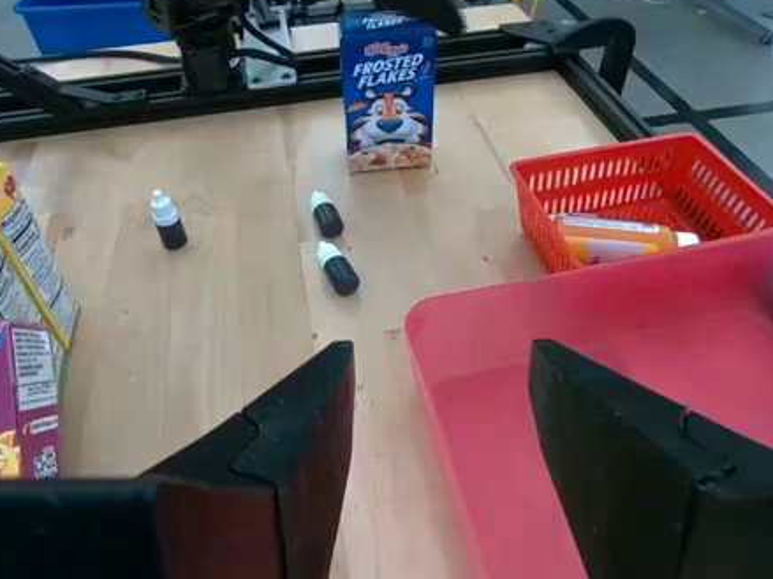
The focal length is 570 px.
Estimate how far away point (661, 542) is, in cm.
6.4
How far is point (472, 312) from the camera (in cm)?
31.5
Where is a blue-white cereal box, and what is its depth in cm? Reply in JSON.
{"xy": [386, 90], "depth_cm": 44.5}
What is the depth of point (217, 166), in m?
0.51
